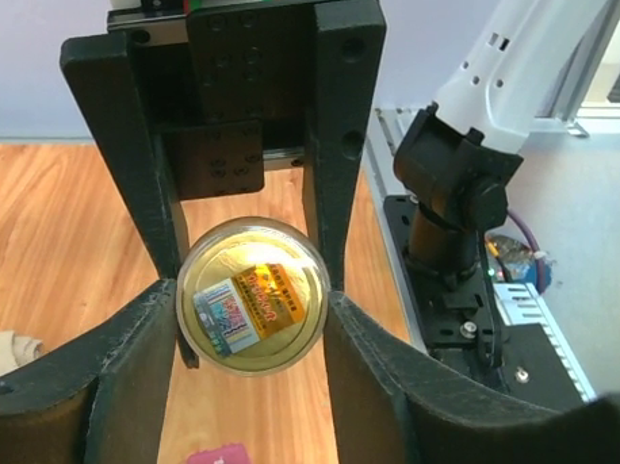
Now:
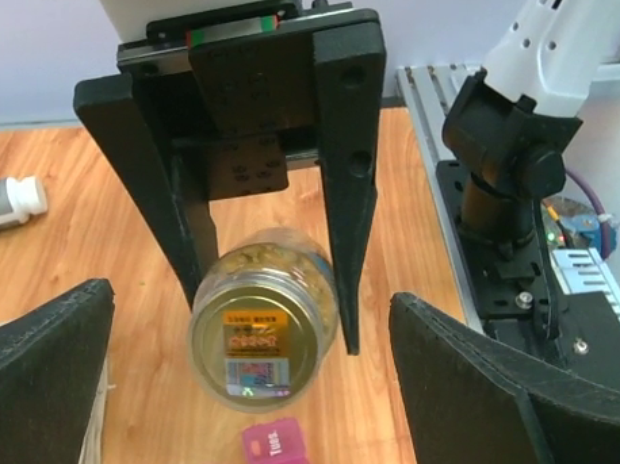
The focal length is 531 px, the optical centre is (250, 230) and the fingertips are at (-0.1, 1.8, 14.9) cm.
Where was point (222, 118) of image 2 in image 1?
[210, 98]
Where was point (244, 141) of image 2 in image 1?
[227, 129]
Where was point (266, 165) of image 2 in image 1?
[245, 160]
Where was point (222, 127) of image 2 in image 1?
[208, 110]
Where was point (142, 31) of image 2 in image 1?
out of view
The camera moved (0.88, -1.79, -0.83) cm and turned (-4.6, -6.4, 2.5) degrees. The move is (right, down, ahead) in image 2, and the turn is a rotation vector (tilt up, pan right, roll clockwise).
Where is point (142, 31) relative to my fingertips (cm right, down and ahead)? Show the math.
Match in image 1: out of view, so can't triangulate
Estimated depth ≈ 17.4 cm
Right of the camera = (x - centre x) · depth / focal length = (142 - 250) · 17.4 / 531 = -3.5 cm
Down from the camera = (y - centre y) · depth / focal length = (31 - 230) · 17.4 / 531 = -6.5 cm
From the fingertips = (right, down, depth) - fingertips = (-3.5, -6.5, 17.4) - (-0.1, 1.8, 14.9) = (-3.4, -8.3, 2.5) cm
If I closed now, would that point be between the fingertips? no
